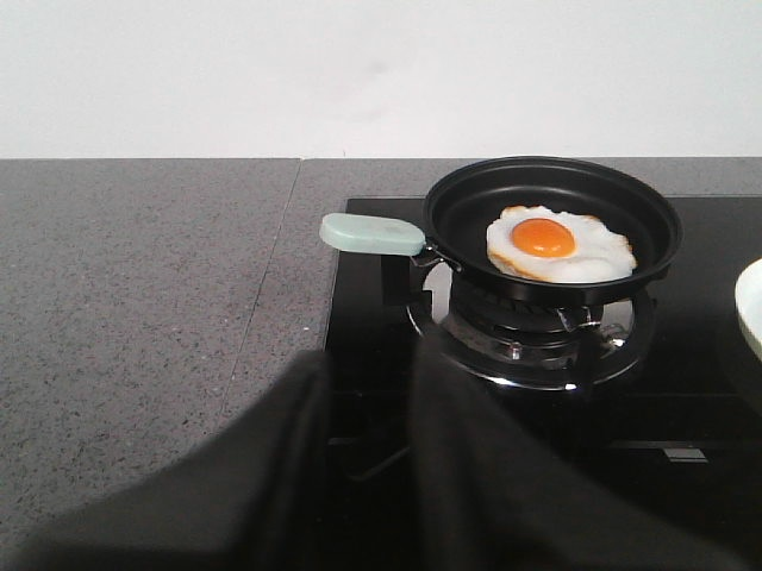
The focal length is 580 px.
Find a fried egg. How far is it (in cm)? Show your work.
Position in the image: (536, 243)
Opposite edges: (486, 234), (634, 259)
Size in the image = sqrt((634 - 486)^2 + (259 - 234)^2) = 150 px
Physical size ≈ 9.3 cm
Depth = focal length * physical size / size in the image = 580 * 9.3 / 150 = 36.0 cm
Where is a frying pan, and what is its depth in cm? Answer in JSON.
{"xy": [461, 205], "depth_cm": 43.7}
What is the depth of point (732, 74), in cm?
60.8
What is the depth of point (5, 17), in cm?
58.8
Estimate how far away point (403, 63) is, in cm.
60.8
